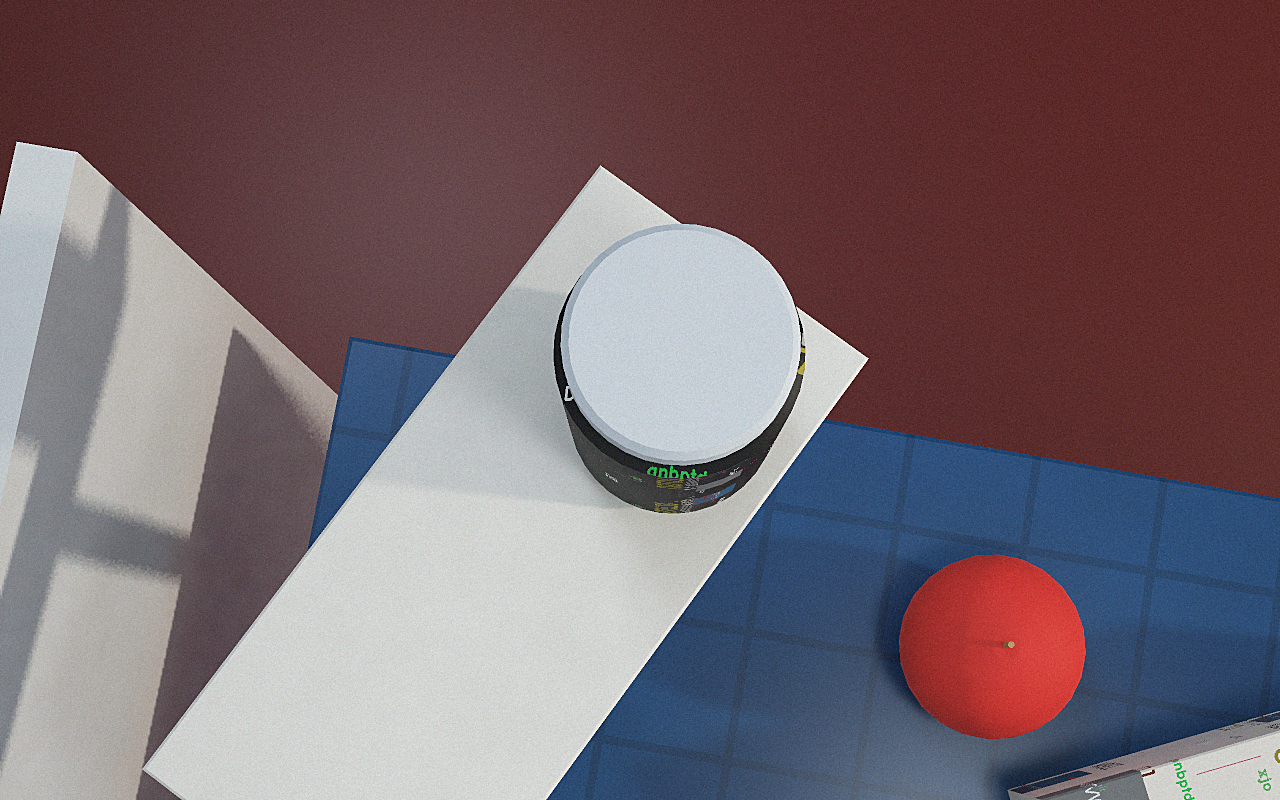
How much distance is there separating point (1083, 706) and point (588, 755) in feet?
0.694

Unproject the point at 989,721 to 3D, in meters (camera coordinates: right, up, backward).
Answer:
(0.139, -0.128, -0.814)

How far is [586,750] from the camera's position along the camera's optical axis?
0.869 m

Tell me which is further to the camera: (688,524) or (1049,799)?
(1049,799)

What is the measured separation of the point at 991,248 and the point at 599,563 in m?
1.002

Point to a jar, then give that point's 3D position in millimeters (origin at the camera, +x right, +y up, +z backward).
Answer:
(678, 366), at (9, 8, -501)

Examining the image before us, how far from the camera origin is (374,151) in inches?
62.54

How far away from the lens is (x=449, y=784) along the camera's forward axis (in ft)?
2.042

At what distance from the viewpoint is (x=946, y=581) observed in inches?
32.53

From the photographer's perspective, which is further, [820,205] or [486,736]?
[820,205]

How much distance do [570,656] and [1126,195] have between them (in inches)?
41.80

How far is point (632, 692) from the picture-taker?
872mm

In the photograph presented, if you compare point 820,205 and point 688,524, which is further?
point 820,205

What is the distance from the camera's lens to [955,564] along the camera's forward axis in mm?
836

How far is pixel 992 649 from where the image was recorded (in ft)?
2.643

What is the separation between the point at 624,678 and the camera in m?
0.627

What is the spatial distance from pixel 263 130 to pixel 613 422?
45.23 inches

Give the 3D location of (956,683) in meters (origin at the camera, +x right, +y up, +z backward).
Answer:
(0.125, -0.112, -0.810)
